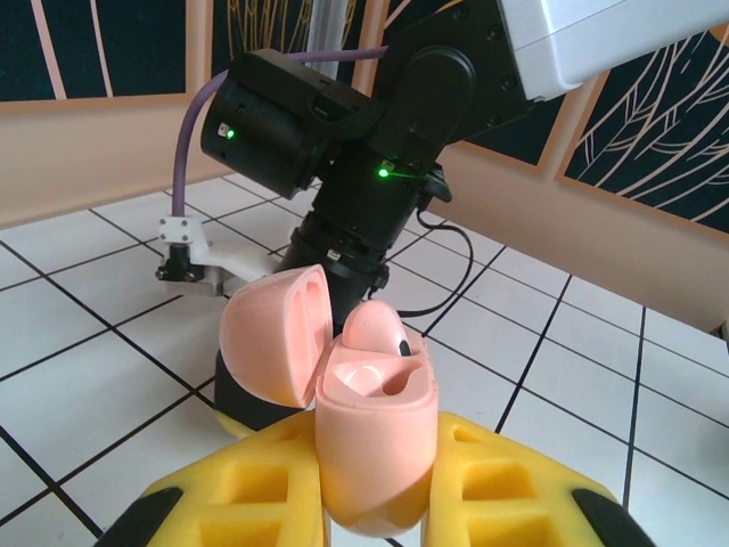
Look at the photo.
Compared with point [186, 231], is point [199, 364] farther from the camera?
yep
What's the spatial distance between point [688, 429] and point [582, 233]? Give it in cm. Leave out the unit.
33.8
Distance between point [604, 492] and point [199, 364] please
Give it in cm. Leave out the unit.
34.0
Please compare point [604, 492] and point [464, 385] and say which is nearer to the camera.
point [604, 492]
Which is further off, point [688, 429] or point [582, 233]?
point [582, 233]
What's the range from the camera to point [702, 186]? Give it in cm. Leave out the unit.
58.1
